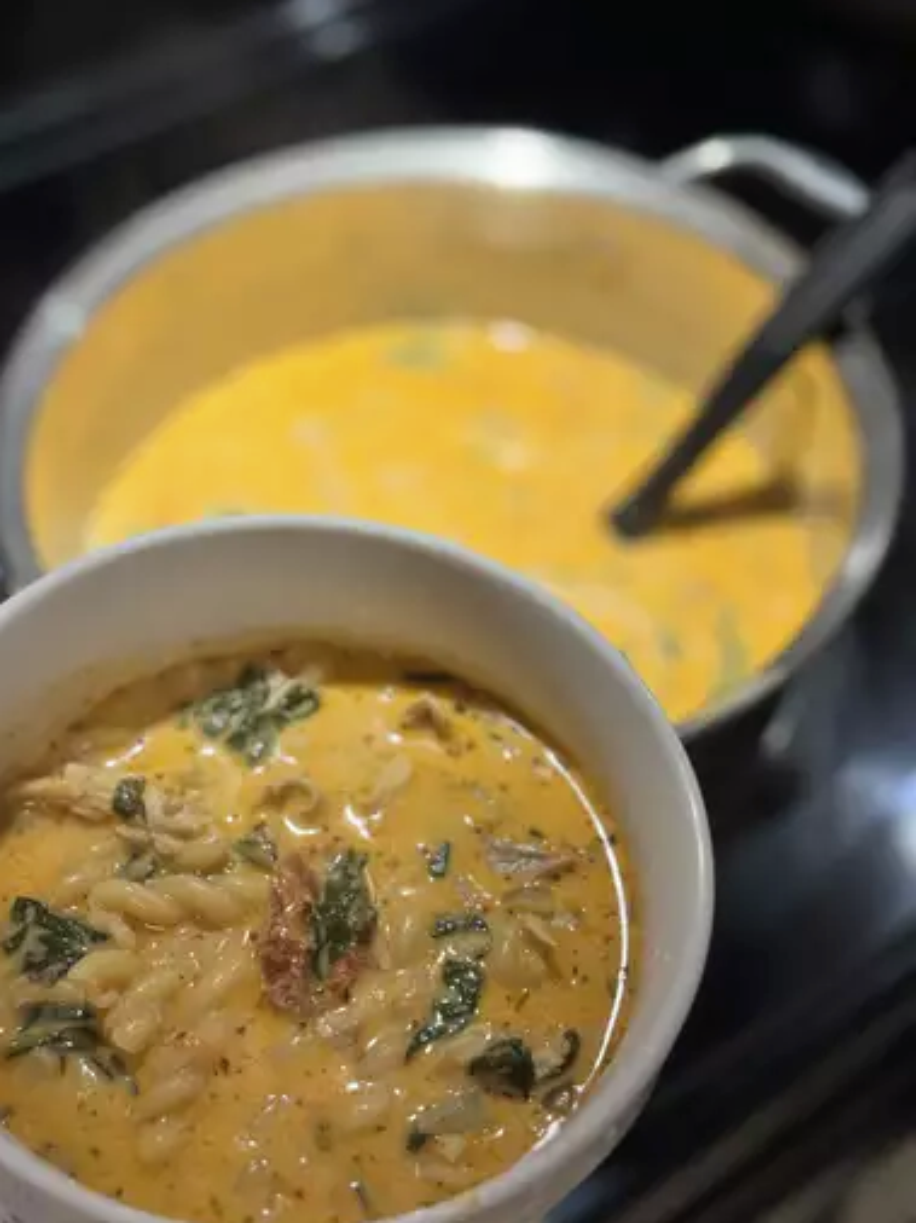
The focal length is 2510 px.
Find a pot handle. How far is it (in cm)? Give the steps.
Position in the image: (774, 170)
Edge pixels: (673, 153), (866, 192)
Size in the image = √((866 - 673)² + (192 - 153)²) = 197 px
Actual size ≈ 5.8 cm
Distance = focal length × actual size / size in the image = 2510 × 5.8 / 197 = 73.9 cm
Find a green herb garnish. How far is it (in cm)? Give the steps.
Position in the image: (254, 711)
Edge pixels: (199, 728), (315, 692)
Size in the image = √((315 - 199)² + (728 - 692)²) = 121 px
Actual size ≈ 2.6 cm
Distance = focal length × actual size / size in the image = 2510 × 2.6 / 121 = 53.9 cm
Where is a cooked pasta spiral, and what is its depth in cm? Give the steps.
Position in the image: (182, 900)
Edge pixels: (90, 902), (264, 897)
Size in the image = √((264 - 90)² + (902 - 897)²) = 174 px
Actual size ≈ 3.5 cm
Distance = focal length × actual size / size in the image = 2510 × 3.5 / 174 = 50.5 cm
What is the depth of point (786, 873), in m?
0.65
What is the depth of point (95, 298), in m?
0.71
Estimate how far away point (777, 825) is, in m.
0.66
